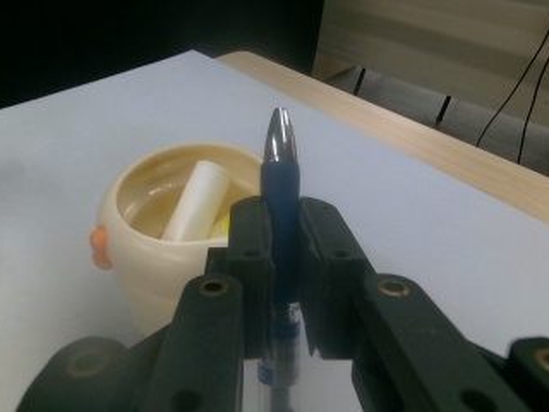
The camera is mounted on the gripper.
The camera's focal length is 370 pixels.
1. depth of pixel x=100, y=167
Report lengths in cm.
36.0 cm, roughly.
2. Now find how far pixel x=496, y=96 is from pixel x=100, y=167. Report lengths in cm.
They're about 134.2 cm apart.
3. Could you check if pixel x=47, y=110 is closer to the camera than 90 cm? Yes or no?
yes
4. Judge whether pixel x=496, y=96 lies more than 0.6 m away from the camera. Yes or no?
yes
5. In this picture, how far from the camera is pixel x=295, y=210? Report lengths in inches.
Roughly 3.6 in.
